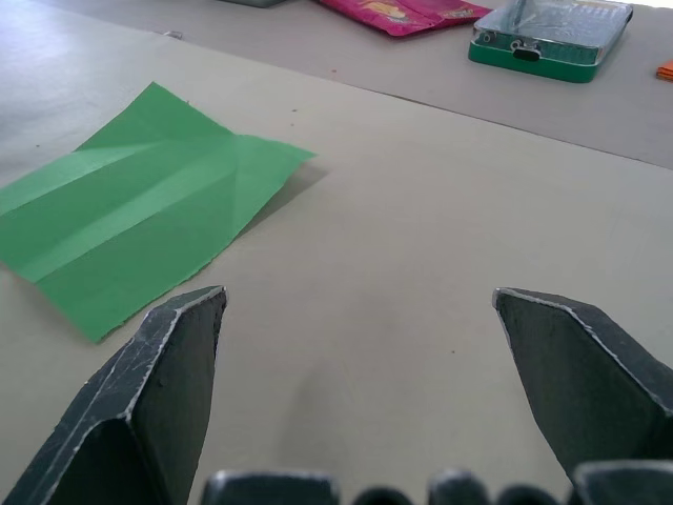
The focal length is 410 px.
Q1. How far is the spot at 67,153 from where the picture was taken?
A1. around 25.6 centimetres

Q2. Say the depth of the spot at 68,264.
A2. around 18.1 centimetres

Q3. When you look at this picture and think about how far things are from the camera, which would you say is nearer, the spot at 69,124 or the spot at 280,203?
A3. the spot at 280,203

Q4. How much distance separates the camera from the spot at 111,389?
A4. around 6.0 centimetres

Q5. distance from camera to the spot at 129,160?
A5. around 23.2 centimetres

